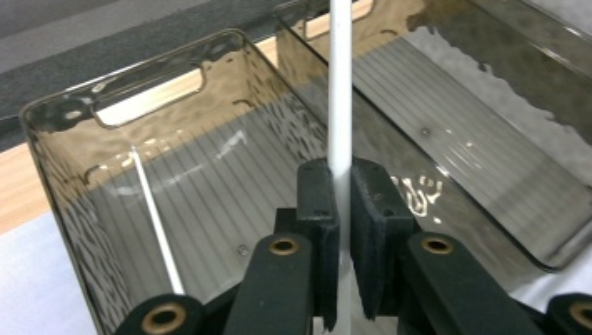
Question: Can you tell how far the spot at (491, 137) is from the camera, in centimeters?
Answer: 31.4

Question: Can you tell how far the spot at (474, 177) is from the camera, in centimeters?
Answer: 29.1

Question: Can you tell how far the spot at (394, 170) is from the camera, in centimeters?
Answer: 24.7

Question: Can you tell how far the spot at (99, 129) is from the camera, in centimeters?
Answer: 27.1

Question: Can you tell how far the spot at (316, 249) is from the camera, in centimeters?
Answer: 7.6

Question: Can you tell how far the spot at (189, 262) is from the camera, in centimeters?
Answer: 24.9

